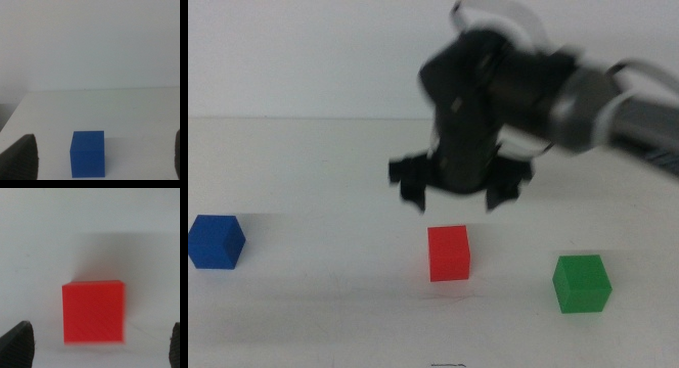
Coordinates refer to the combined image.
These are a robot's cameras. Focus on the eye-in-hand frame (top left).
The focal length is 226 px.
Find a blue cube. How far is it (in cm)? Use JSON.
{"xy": [88, 153], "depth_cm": 32.0}
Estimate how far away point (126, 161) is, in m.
0.380
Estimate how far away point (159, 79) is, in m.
0.642
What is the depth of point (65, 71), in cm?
62.4
